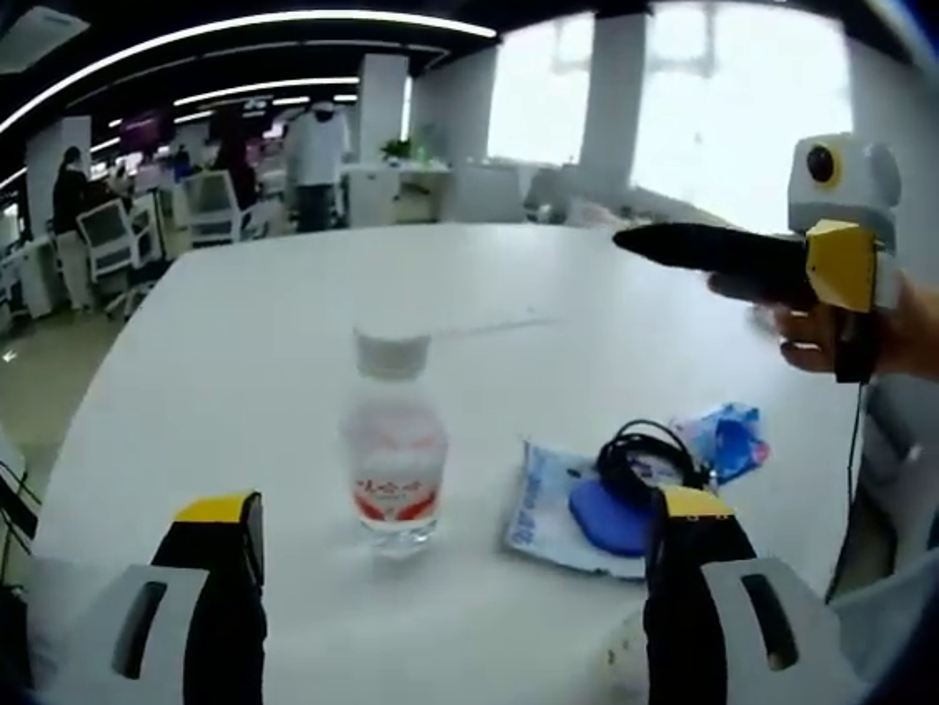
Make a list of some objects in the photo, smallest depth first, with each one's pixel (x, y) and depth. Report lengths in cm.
- clear plastic bottle: [393, 435], 15.4 cm
- blue round object: [611, 525], 23.1 cm
- blue and white packet: [541, 524], 23.8 cm
- coiled black cable: [615, 462], 27.7 cm
- office chair: [215, 215], 205.0 cm
- office chair: [272, 175], 258.7 cm
- green potted plant: [397, 150], 320.6 cm

